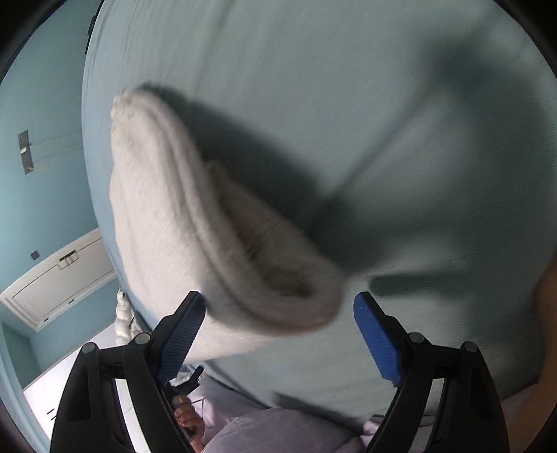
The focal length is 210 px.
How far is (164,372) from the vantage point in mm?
63

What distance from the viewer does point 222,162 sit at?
139mm

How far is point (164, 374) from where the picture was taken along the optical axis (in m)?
0.062

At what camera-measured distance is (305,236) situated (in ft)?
0.414

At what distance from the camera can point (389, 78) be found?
62mm

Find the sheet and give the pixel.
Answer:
[400, 139]

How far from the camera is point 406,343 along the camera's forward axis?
0.068 m

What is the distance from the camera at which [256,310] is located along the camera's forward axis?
0.103m

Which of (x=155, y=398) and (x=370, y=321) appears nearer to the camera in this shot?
(x=155, y=398)

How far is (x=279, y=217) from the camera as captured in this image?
4.99 inches

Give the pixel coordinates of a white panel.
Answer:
(59, 274)

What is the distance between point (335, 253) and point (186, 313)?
8.6 cm

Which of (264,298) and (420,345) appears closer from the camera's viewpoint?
(420,345)

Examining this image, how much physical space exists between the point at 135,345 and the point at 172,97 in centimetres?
18.0

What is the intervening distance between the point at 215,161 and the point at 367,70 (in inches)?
4.41

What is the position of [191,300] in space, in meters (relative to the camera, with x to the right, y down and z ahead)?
(-0.047, 0.032, 0.108)

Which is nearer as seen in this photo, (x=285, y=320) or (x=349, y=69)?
(x=349, y=69)

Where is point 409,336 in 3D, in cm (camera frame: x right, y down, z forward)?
(5.3, 3.9, 7.1)

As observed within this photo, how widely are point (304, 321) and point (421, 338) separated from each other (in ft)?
0.190
